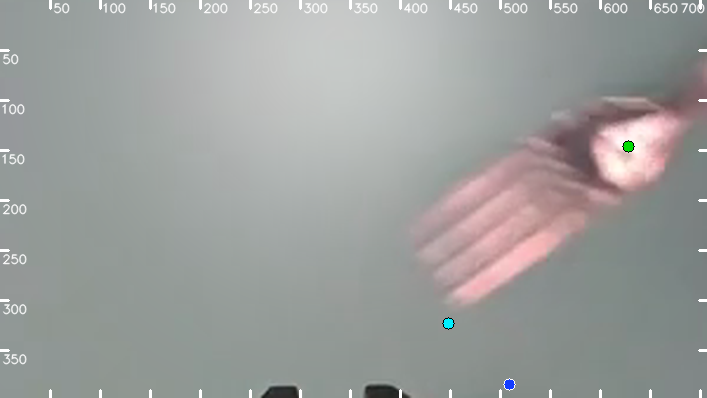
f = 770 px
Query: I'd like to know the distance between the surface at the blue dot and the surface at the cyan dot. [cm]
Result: 2.5
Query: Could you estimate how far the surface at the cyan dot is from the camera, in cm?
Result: 21.6
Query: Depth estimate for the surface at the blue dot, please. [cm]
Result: 21.7
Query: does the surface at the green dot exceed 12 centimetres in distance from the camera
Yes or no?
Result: Yes.
